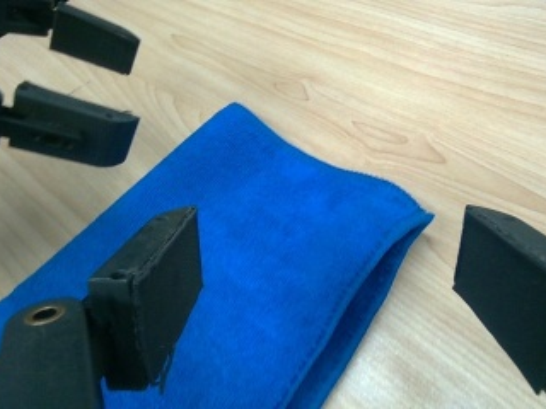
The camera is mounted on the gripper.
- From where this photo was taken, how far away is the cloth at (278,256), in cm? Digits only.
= 18.1
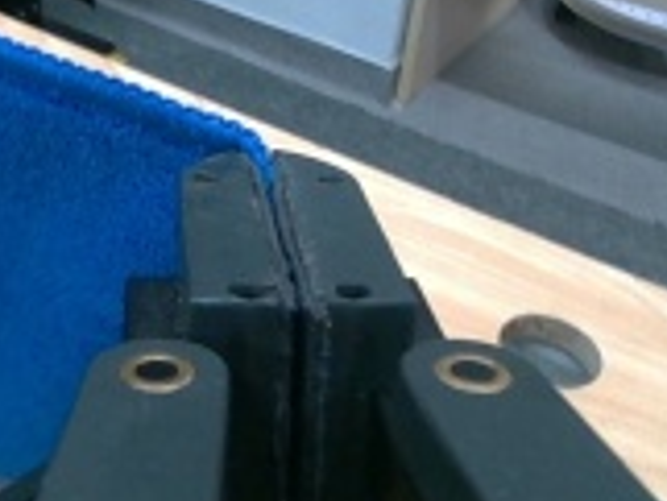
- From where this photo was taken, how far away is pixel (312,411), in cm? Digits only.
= 7.9
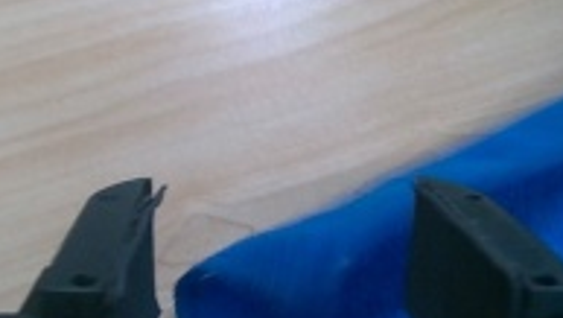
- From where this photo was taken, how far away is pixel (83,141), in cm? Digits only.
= 20.1
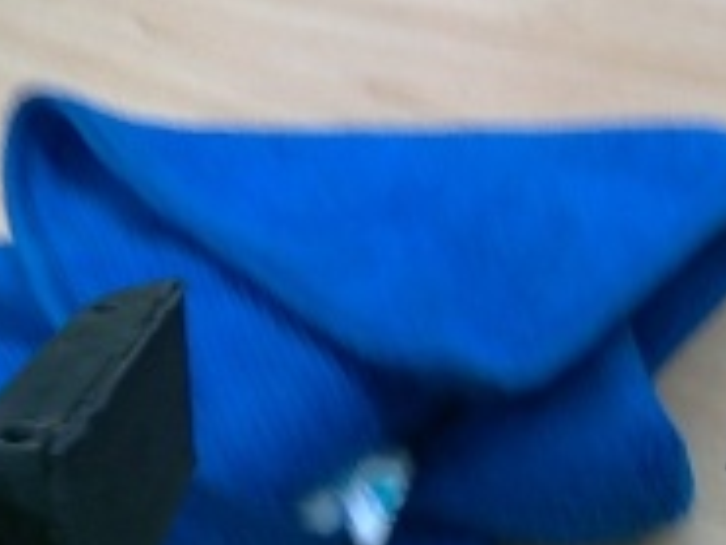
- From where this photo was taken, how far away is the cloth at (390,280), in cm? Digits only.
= 15.0
